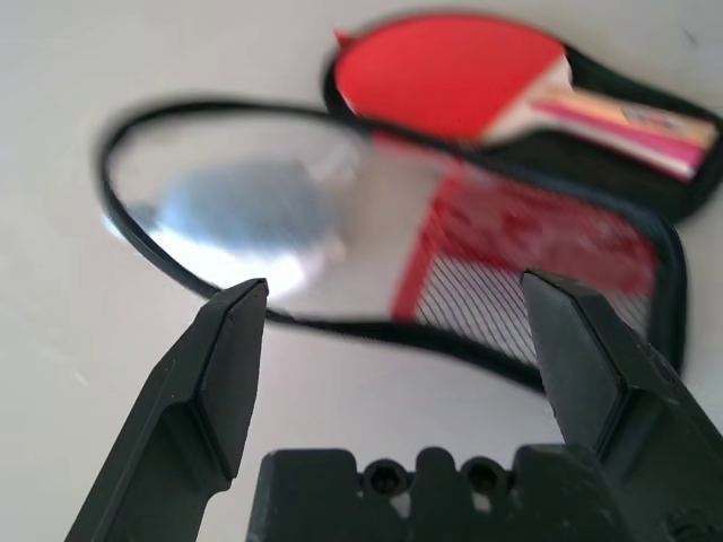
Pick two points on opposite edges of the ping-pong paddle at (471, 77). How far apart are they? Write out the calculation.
Actual size ≈ 24.2 cm
Opposite edges: (341, 54), (683, 115)
Size in the image = √((683 - 341)² + (115 - 54)²) = 347 px
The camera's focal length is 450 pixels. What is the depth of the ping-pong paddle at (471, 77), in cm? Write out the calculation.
Distance = focal length · actual size / size in the image = 450 · 24.2 / 347 = 31.4 cm
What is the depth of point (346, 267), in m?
0.247
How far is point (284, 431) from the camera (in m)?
0.199
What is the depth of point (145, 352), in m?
0.226
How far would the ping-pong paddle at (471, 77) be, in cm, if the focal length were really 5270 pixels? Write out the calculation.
Distance = focal length · actual size / size in the image = 5270 · 24.2 / 347 = 367.5 cm
